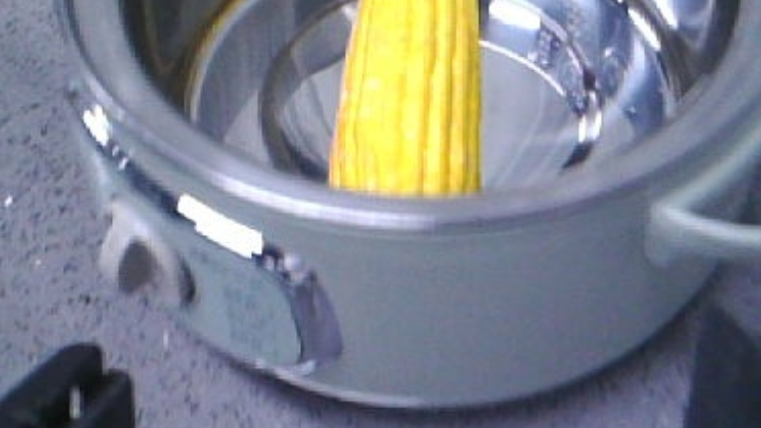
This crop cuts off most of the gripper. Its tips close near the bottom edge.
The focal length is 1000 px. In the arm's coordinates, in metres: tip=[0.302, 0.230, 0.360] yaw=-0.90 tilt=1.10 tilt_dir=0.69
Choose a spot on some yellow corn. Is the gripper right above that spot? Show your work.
Yellow corn: at (406, 140)
Where the gripper would land: below the image
Offset right in the image ≈ -0.004 m
Offset up in the image ≈ 0.160 m
Image right, in the arm's axes = (cos(yaw), sin(yaw)) = (cos(-0.90), sin(-0.90)) = (0.622, -0.783)
Image up, in the arm's axes = (-sin(yaw), cos(yaw)) = (0.783, 0.622)
Move = offset right × image right + offset up × image up = -0.004 × (0.622, -0.783) + 0.160 × (0.783, 0.622) = (0.123, 0.103) m
New position = tip + move = (0.302, 0.230) + (0.123, 0.103) = (0.425, 0.333) m
Length of the move = √(0.123² + 0.103²) = 0.160 m
Lined up (within 0.02 m)? 0.160 ≥ 0.02, so no
